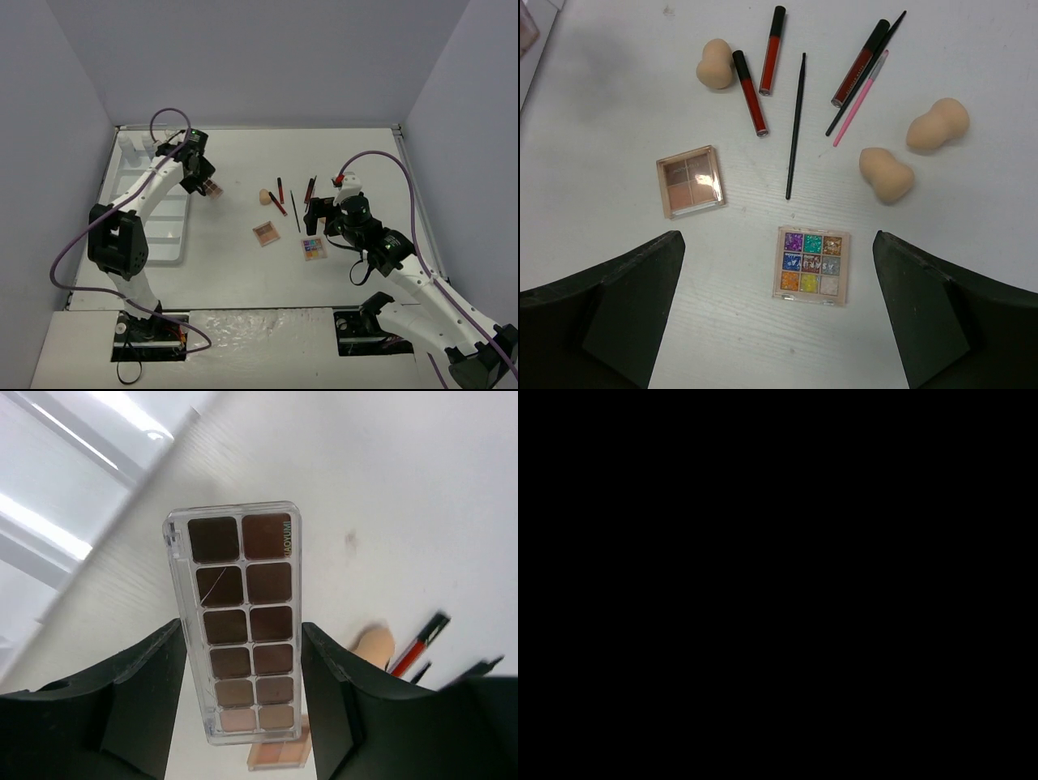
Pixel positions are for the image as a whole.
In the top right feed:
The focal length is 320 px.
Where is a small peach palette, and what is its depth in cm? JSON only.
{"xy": [690, 178], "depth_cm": 34.8}
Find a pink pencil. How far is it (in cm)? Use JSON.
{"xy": [860, 99], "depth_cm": 32.9}
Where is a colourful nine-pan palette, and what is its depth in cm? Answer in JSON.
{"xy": [811, 265], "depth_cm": 31.0}
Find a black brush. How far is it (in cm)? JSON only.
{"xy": [796, 126], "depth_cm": 33.8}
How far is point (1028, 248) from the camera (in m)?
0.282
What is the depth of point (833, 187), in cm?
32.3
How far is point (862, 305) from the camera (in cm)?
30.0
